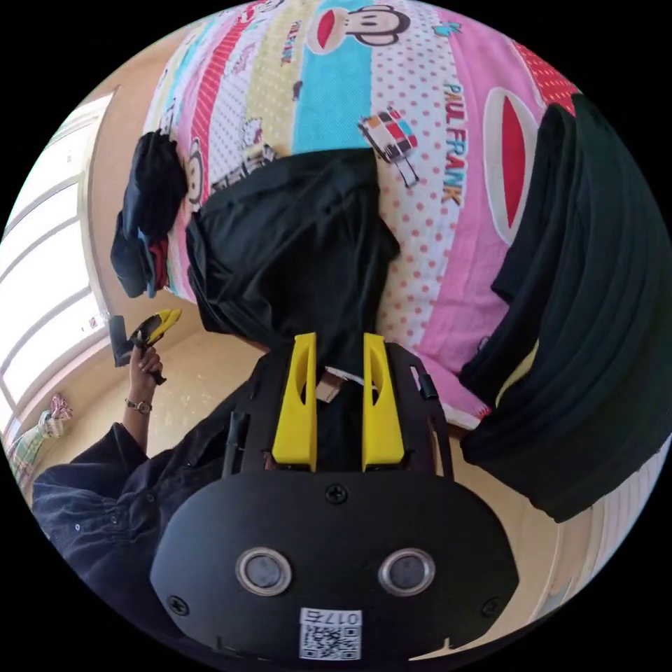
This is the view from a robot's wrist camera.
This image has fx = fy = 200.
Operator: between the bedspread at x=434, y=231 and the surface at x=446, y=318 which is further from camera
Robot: surface at x=446, y=318
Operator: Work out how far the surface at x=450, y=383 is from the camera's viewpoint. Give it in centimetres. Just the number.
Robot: 22.3
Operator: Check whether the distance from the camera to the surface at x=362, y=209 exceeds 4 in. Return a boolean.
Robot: true
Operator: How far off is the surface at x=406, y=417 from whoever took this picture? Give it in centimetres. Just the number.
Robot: 7.0
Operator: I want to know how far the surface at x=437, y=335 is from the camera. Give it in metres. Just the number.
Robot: 0.237
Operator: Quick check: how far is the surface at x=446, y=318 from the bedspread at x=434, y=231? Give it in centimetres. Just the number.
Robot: 10.8
